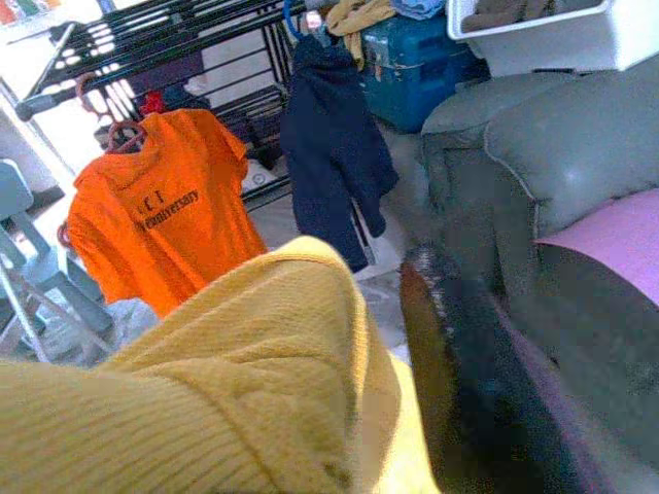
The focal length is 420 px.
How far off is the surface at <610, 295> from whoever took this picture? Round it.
about 55cm
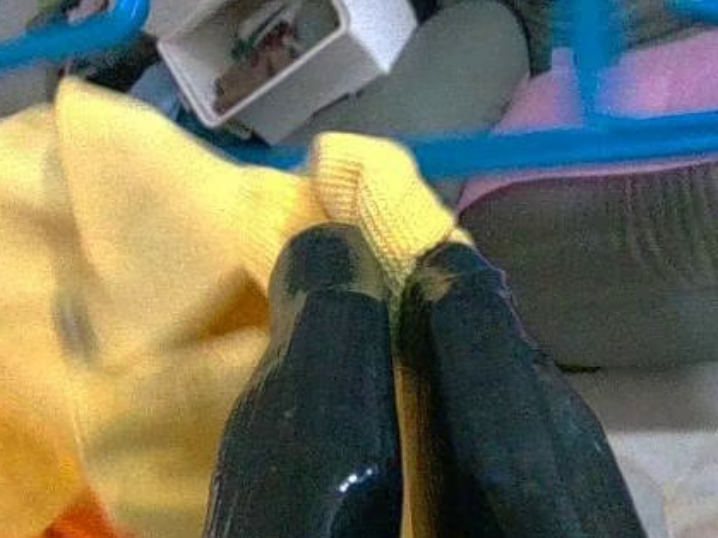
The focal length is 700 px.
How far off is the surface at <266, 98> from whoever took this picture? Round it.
about 123cm
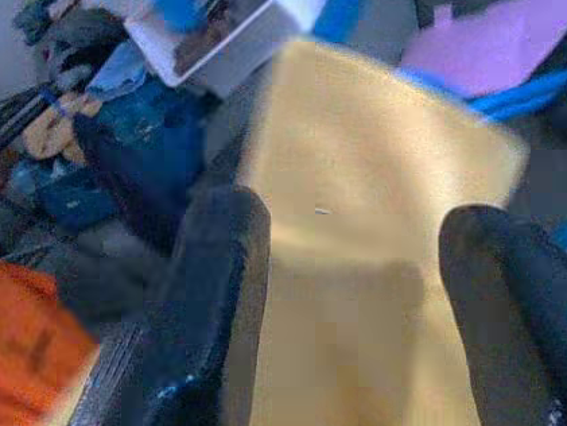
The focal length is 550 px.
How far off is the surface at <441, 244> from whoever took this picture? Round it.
about 11cm
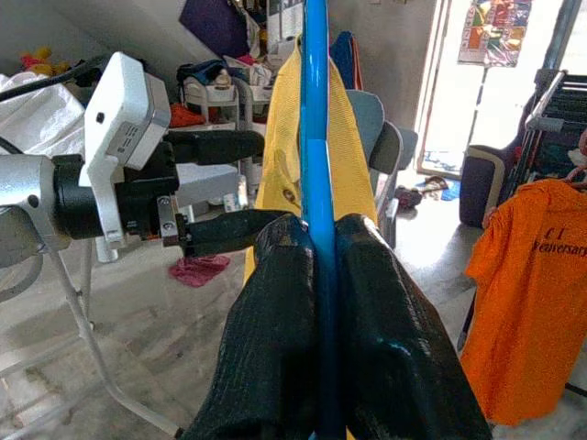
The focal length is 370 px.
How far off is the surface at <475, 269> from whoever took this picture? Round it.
about 73cm
